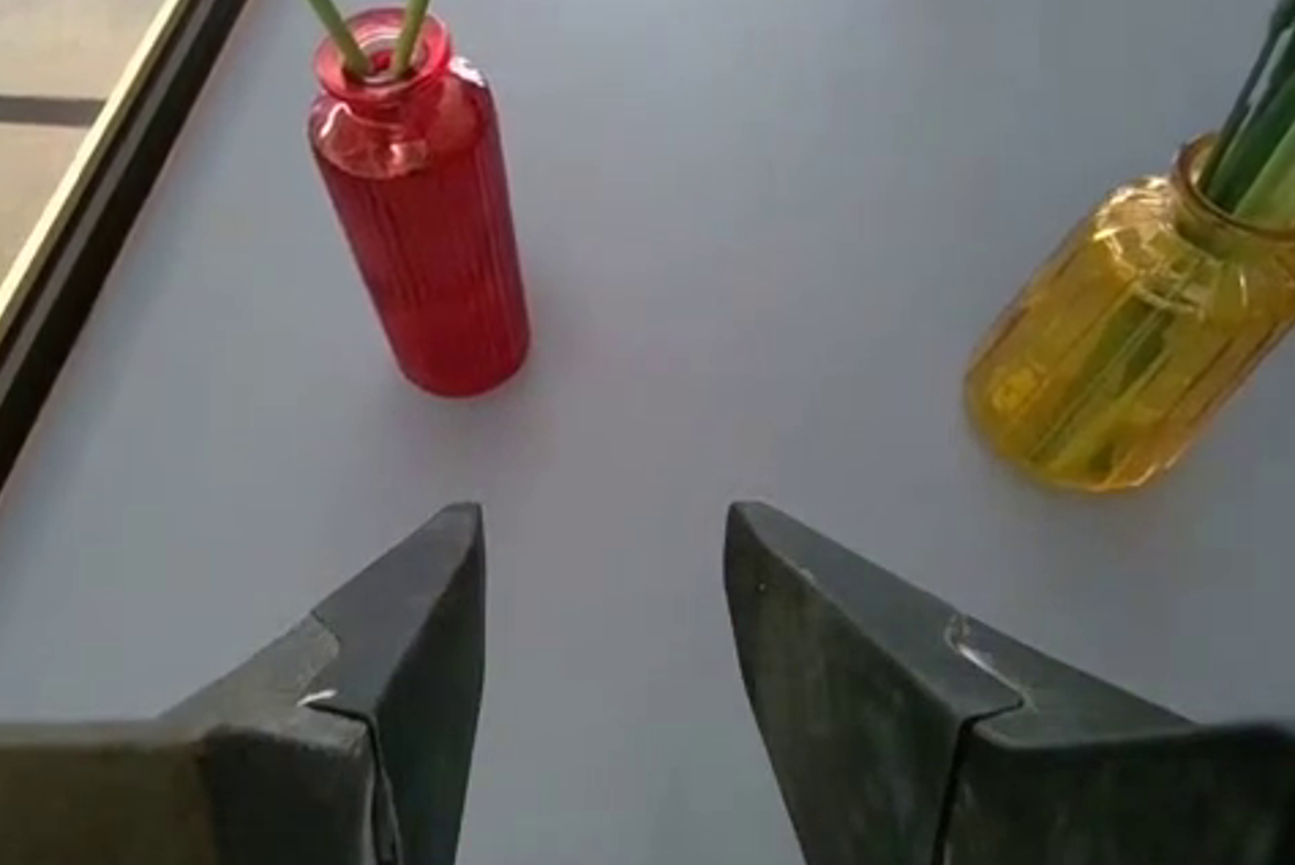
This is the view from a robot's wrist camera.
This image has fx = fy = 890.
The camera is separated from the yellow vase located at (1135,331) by 23.5 cm.
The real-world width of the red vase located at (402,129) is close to 4.8 cm.
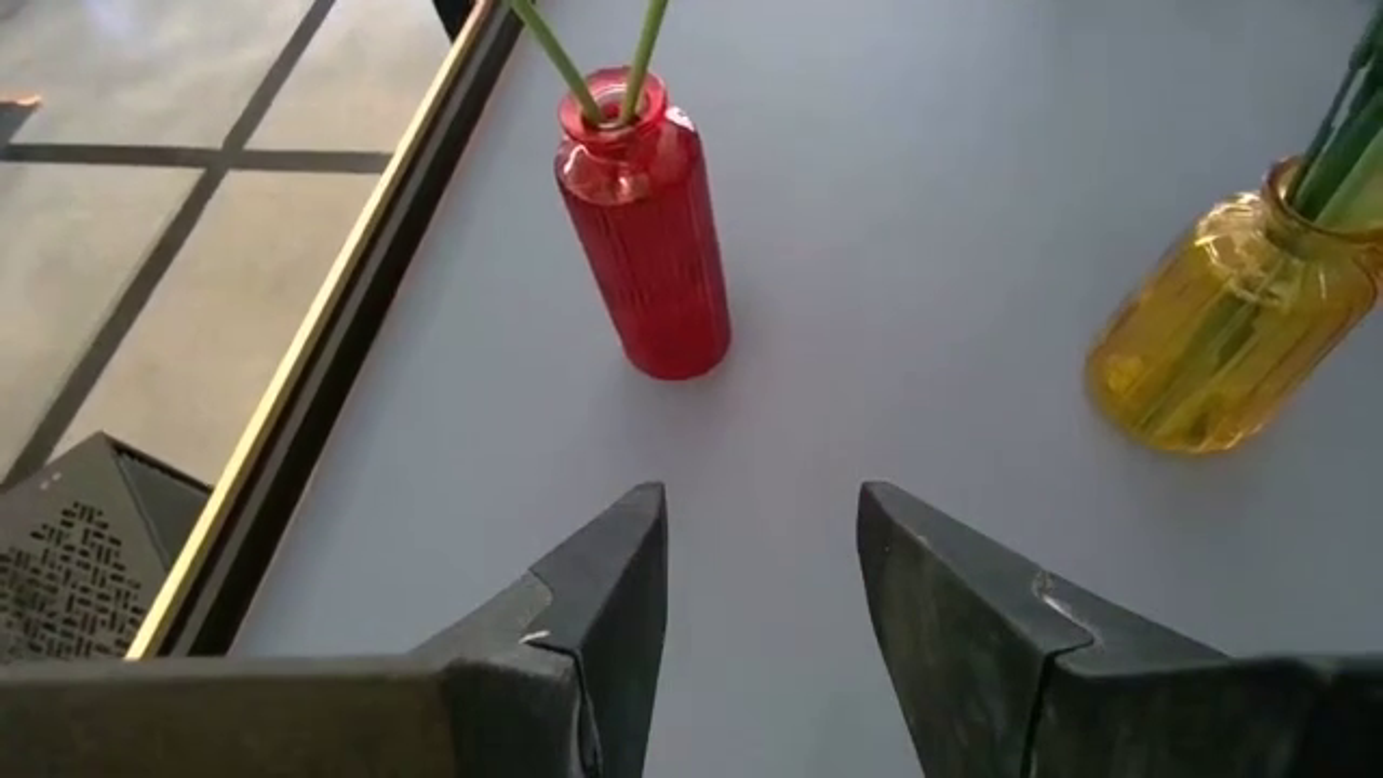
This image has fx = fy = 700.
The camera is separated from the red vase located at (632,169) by 22.7 cm.
